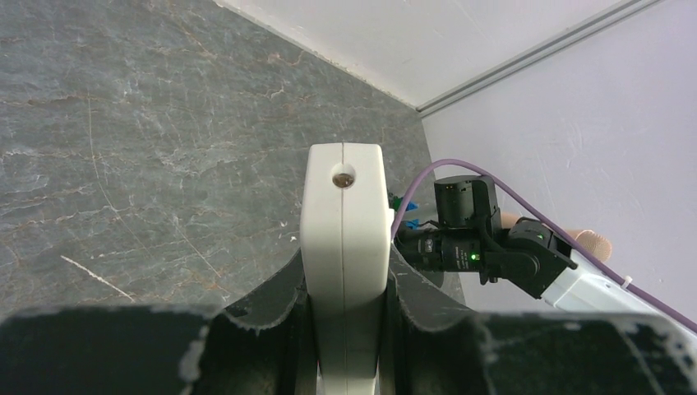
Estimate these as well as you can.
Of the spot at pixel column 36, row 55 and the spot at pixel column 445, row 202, the spot at pixel column 36, row 55 is lower.
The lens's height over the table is fifteen inches.
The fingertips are eleven inches off the table.
